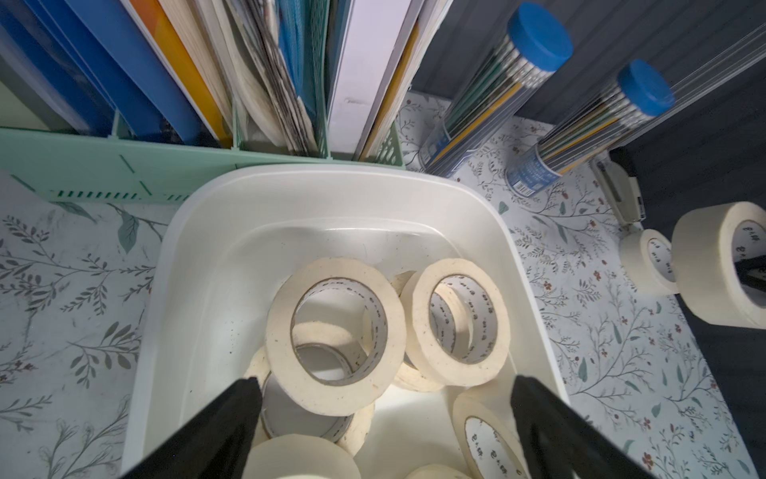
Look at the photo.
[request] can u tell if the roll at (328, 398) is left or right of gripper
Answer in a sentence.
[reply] Relative to the gripper, the roll at (328, 398) is on the left.
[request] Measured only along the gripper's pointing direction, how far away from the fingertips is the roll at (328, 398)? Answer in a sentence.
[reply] The roll at (328, 398) lies ahead of the gripper tips, along the gripper axis, by 66 millimeters.
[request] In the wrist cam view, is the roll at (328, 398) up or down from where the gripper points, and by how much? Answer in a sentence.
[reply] In tool coordinates, the vertical delta from the gripper's pointing axis to the roll at (328, 398) is 100 millimeters down.
